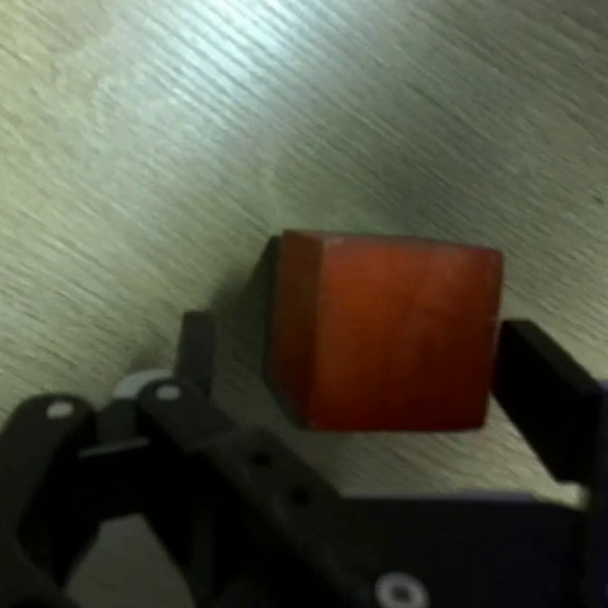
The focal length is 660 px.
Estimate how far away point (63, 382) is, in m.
0.216
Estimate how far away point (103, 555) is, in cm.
22.2
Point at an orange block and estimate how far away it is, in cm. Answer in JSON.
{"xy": [385, 300], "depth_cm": 15.9}
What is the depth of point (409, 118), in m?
0.221
